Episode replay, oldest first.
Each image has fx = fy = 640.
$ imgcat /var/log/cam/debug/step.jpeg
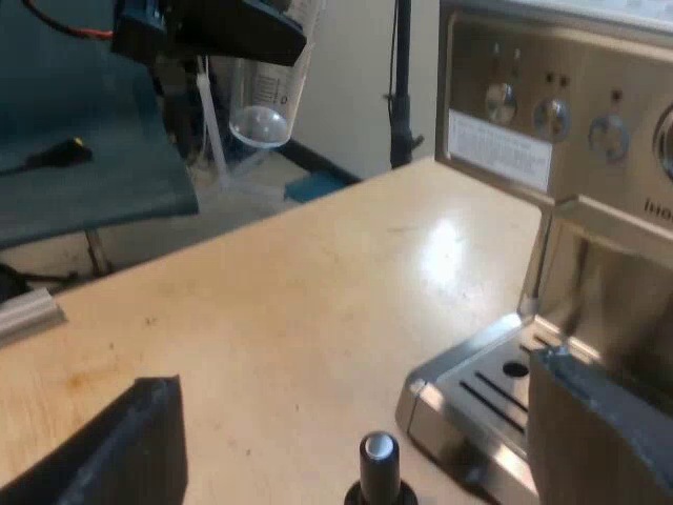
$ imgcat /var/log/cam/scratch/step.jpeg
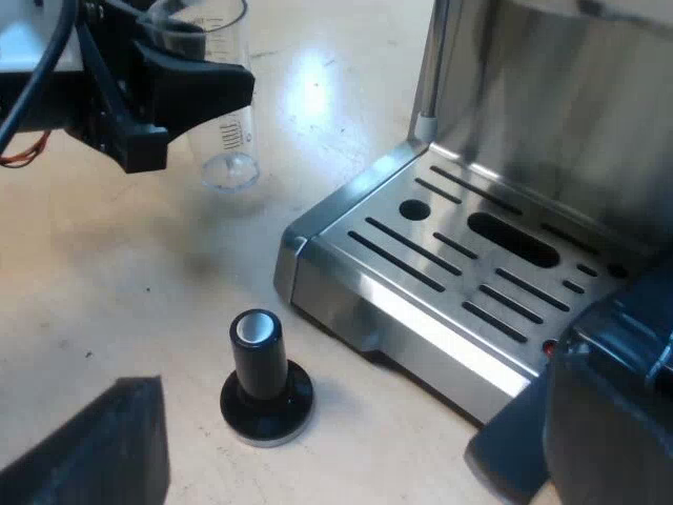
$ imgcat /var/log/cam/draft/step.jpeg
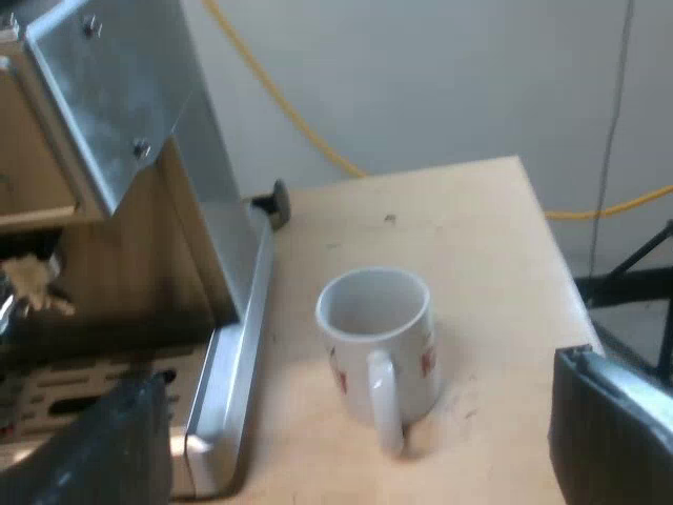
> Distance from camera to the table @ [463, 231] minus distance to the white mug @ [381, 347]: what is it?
The table @ [463, 231] sits 9.4 inches further back.
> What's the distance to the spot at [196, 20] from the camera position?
The spot at [196, 20] sits about 43.2 inches away.
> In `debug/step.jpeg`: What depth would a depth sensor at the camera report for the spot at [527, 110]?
About 12.1 inches.
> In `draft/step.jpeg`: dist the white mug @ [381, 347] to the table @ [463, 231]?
The distance is about 10.8 inches.
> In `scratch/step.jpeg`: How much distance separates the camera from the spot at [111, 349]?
It's about 14.9 inches away.
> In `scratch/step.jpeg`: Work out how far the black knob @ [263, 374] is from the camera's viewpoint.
Estimated at 12.2 inches.
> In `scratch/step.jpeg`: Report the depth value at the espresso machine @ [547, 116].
Roughly 13.8 inches.
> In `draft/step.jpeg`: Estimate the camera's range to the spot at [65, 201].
13.1 inches from the camera.
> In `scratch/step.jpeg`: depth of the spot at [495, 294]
Estimated at 13.3 inches.
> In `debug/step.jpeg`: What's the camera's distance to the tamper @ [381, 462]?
It's roughly 15.4 inches from the lens.
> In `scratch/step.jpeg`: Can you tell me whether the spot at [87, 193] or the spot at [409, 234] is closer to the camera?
That would be the spot at [409, 234].
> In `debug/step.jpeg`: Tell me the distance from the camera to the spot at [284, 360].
About 22.4 inches.
